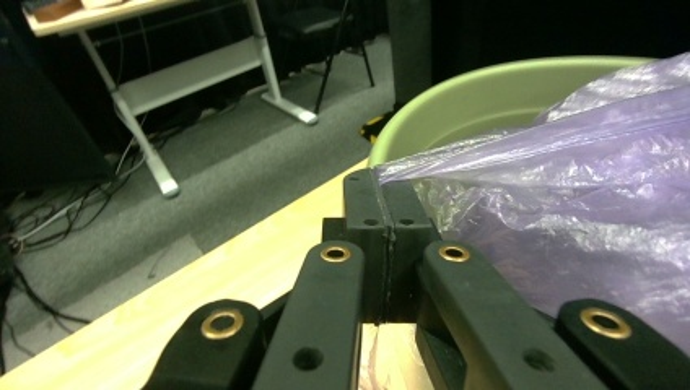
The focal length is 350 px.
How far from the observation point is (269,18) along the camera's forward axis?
1.948m

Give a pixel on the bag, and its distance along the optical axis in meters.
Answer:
(568, 212), 0.097 meters

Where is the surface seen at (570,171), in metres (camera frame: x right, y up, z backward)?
(0.064, 0.007, -0.100)

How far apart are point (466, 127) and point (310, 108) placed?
1.851 m

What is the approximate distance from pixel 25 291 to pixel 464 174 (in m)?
1.666

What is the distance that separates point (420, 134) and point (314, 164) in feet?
4.675

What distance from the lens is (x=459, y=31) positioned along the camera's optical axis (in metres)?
1.297

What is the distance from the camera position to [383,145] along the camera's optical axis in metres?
0.173

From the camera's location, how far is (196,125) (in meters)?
2.009

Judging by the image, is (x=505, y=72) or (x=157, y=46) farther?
(x=157, y=46)

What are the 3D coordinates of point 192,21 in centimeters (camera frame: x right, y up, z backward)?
(-76.0, 86.7, -175.0)

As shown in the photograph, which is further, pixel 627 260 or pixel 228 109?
pixel 228 109

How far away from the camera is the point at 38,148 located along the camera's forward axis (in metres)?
1.326

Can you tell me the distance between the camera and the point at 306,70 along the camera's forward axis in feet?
7.628

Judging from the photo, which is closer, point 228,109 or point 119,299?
point 119,299

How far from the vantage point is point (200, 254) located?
1.287 meters

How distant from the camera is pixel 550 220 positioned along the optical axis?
9.6 cm

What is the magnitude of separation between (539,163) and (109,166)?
1734 millimetres
